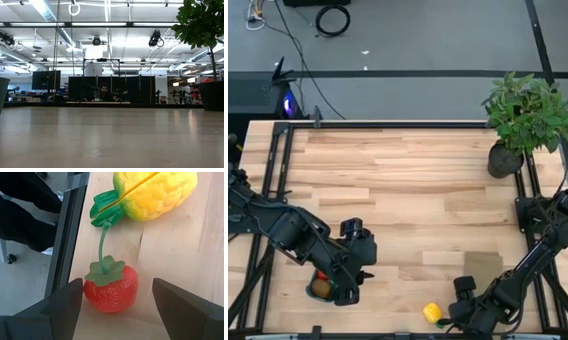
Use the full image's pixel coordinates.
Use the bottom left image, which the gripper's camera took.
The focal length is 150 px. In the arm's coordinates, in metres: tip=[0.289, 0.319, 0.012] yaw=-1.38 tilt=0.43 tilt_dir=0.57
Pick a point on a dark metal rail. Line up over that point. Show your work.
Dark metal rail: pixel (67, 227)
Where the gripper would land: (119, 282)
Offset right in the picture ≈ -0.050 m
Offset up in the picture ≈ 0.046 m
Picture right, in the arm's axes = (cos(yaw), sin(yaw)) = (cos(-1.38), sin(-1.38)) = (0.190, -0.982)
Picture up, in the arm's axes = (-sin(yaw), cos(yaw)) = (0.982, 0.190)
Move = offset right * picture right + offset up * picture up = -0.050 * (0.190, -0.982) + 0.046 * (0.982, 0.190) = (0.036, 0.058) m
New position = tip + move = (0.289, 0.319) + (0.036, 0.058) = (0.325, 0.377) m
Length of the move = sqrt(0.036^2 + 0.058^2) = 0.068 m
Lined up before moving (within 0.02 m)? 0.068 >= 0.02, so no
